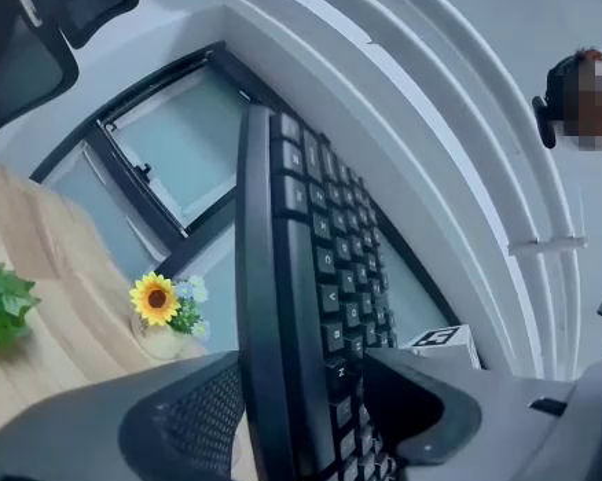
| greater camera distance (the spot at pixel column 364, row 135, the spot at pixel column 407, row 256) | the spot at pixel column 407, row 256 |
| the spot at pixel column 260, row 92 observed depth | 40.1 inches |
| nearer of the spot at pixel column 259, row 65 and the spot at pixel column 469, row 165 | the spot at pixel column 469, row 165 |
| estimated depth of the spot at pixel column 353, row 158 | 40.4 inches |
